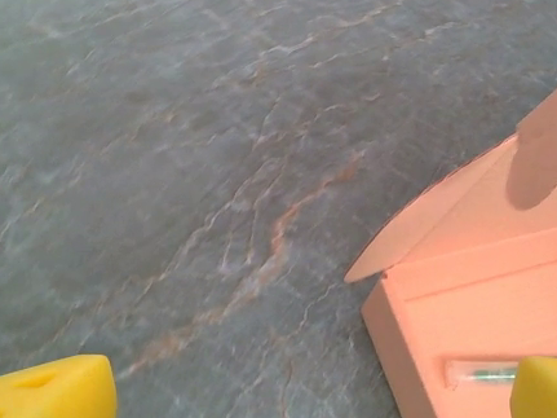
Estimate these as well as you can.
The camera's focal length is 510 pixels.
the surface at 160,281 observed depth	24.4 centimeters
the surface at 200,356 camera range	22.9 centimeters
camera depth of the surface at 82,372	8.6 centimeters
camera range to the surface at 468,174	14.5 centimeters
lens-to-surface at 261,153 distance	29.3 centimeters
